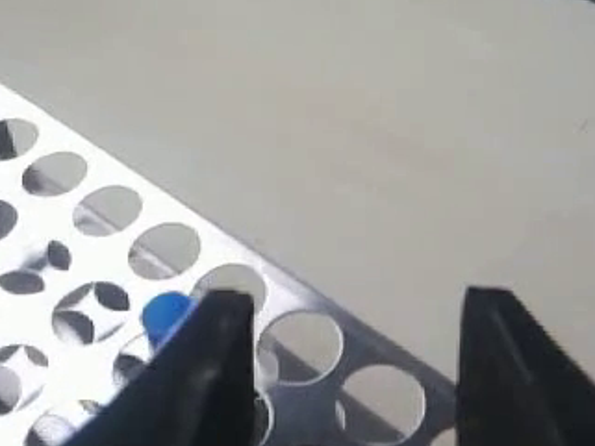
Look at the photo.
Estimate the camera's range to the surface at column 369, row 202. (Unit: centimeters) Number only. 39.6
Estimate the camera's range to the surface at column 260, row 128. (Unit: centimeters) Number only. 43.7
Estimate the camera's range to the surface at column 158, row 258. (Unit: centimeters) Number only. 28.5
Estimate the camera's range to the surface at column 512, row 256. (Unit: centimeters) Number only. 36.9
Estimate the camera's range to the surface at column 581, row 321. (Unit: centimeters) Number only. 34.4
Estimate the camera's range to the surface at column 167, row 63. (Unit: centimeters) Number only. 48.1
